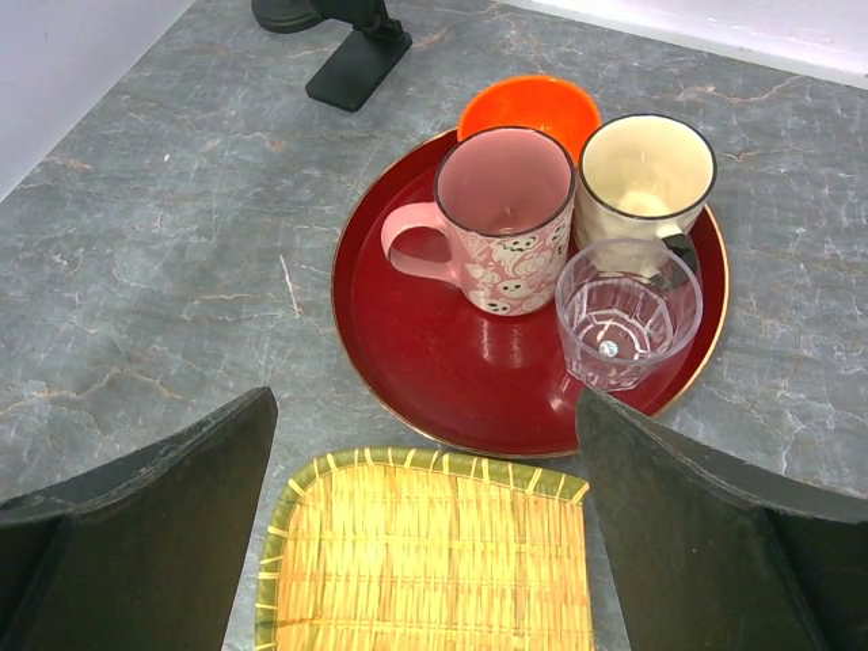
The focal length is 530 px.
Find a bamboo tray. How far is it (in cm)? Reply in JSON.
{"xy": [408, 549], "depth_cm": 35.7}
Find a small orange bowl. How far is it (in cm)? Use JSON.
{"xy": [544, 102], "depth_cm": 44.1}
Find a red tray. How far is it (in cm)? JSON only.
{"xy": [478, 380], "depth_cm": 40.2}
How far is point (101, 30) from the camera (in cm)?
65.7
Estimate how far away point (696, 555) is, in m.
0.083
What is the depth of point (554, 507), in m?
0.335
